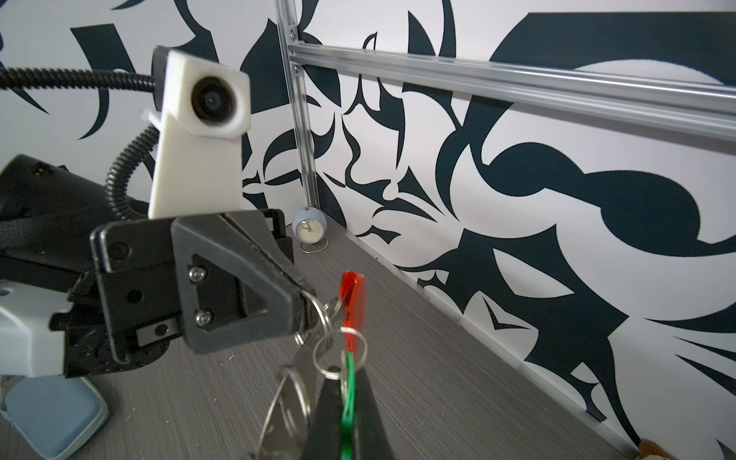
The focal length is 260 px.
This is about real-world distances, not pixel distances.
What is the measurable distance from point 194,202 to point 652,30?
0.39 m

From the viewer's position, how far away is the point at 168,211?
5.38 inches

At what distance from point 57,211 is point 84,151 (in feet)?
1.49

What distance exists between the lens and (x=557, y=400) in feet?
1.42

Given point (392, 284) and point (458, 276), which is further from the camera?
point (392, 284)

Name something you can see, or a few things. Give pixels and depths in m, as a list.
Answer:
- keys (348, 398): 0.077 m

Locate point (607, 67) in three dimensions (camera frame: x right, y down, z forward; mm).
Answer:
(254, -154, 255)

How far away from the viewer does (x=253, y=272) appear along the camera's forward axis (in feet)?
0.34

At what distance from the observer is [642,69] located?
0.24 metres

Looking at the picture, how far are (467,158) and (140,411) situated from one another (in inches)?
26.09

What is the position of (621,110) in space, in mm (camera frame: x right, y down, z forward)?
(250, -107, 238)

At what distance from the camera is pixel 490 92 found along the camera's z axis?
1.028 feet

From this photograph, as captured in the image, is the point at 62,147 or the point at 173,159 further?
the point at 62,147

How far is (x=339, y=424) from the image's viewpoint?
6.7cm

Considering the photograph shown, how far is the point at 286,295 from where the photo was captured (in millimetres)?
94

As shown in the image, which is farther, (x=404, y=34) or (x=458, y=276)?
(x=458, y=276)

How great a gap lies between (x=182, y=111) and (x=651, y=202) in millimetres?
428

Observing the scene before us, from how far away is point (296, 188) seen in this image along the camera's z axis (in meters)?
0.81
